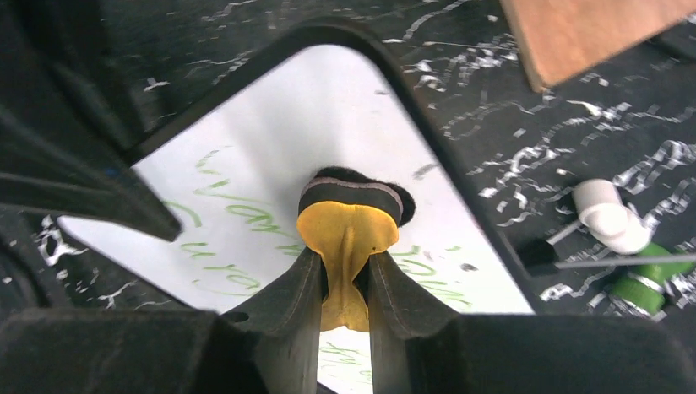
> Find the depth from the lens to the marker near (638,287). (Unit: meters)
0.348 meters
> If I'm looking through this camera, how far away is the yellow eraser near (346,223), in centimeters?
12.0 centimeters
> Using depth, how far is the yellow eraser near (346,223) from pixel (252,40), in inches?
8.9 inches
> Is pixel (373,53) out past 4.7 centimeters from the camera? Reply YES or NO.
YES
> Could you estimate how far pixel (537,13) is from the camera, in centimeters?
30.8 centimeters
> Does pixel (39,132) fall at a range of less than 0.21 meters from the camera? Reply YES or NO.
YES
